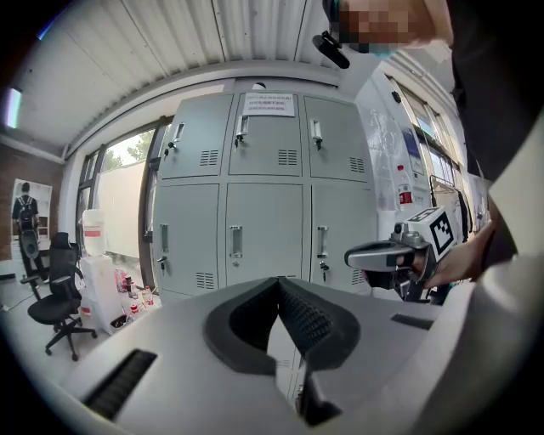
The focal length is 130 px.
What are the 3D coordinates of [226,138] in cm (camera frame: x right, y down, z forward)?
(-18.4, -30.0, 43.4)

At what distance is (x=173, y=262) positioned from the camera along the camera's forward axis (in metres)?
0.40

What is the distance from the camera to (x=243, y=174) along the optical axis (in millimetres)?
432

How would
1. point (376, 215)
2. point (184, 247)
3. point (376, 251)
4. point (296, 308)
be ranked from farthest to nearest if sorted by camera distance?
point (376, 215)
point (184, 247)
point (376, 251)
point (296, 308)

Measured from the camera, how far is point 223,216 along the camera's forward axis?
0.42 m

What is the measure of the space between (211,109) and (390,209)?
101.7 cm

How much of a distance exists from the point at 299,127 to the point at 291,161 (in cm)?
16.6

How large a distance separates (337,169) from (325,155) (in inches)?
2.78

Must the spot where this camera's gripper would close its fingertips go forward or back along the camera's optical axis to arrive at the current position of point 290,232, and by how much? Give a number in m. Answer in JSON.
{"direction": "forward", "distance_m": 0.319}

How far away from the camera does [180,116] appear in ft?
1.41

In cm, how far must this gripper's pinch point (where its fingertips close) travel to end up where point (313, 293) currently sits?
3.7

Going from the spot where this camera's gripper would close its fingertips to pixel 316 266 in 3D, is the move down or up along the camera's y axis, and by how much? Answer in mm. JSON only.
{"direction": "down", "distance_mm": 119}

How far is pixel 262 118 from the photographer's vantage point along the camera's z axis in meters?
0.45

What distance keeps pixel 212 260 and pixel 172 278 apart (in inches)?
7.86

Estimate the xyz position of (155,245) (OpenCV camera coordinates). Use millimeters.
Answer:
(-472, 115, 400)

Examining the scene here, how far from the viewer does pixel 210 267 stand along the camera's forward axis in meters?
0.41

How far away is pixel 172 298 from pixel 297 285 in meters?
0.59

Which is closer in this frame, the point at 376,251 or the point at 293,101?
the point at 376,251

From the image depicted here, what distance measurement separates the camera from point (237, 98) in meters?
0.44

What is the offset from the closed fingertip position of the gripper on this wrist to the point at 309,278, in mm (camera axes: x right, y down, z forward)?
(120, 169, 315)

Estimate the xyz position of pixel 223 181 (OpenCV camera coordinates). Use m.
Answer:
(-0.180, -0.124, 0.426)

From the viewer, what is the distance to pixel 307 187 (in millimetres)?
439

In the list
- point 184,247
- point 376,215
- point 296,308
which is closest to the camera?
point 296,308

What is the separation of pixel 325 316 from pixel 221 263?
43.4 cm

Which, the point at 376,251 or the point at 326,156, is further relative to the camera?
the point at 326,156

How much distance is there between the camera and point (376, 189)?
55.0 centimetres

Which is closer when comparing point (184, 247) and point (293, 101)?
point (184, 247)
